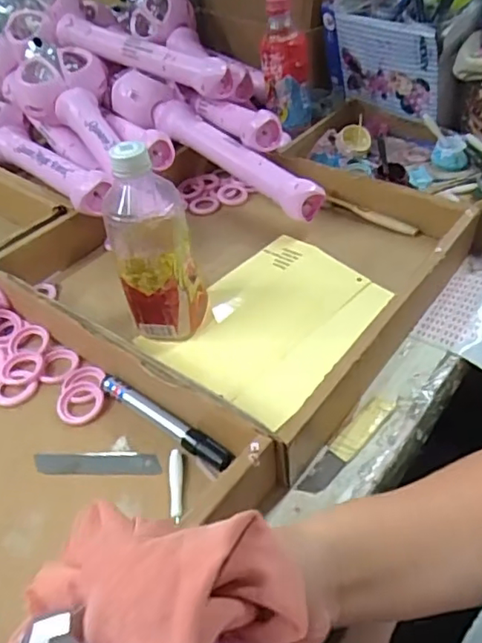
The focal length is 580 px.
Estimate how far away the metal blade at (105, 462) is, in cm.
44.4
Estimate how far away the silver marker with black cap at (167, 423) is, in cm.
45.6
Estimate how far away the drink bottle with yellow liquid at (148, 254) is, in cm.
49.7
